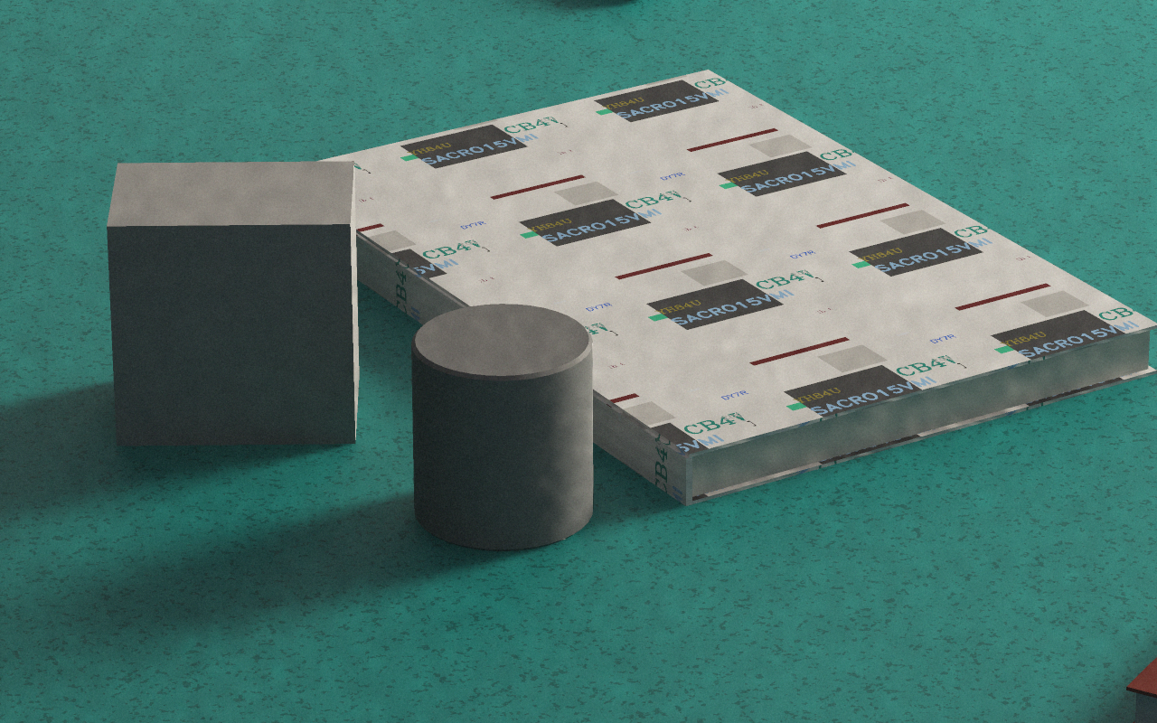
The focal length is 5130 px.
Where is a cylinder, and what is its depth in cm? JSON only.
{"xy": [503, 427], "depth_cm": 130.5}
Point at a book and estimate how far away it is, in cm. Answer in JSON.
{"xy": [734, 281], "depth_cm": 144.0}
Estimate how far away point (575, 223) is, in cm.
147.8
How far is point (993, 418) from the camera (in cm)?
139.2
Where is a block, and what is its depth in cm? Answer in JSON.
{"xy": [234, 303], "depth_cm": 136.2}
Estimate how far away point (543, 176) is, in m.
1.510
